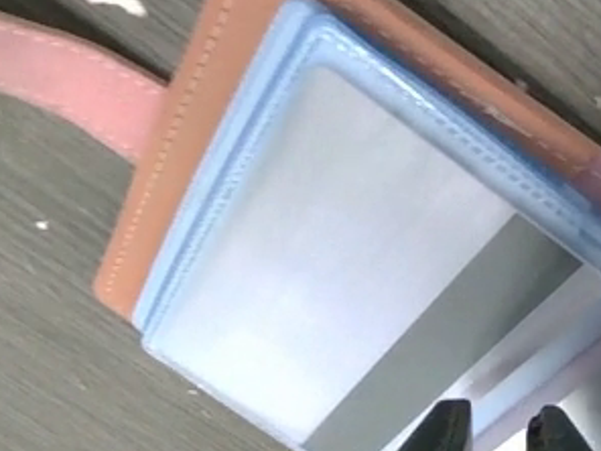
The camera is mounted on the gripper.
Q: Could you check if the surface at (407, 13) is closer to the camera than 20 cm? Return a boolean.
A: true
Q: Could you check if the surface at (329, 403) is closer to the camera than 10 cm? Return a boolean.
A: false
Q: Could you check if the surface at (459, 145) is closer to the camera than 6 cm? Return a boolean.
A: false
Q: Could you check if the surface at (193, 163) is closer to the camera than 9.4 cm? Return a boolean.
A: false
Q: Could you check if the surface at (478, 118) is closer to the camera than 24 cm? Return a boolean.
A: true
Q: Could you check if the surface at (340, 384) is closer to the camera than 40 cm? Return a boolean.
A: true
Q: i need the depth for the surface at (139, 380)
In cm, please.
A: 22.0
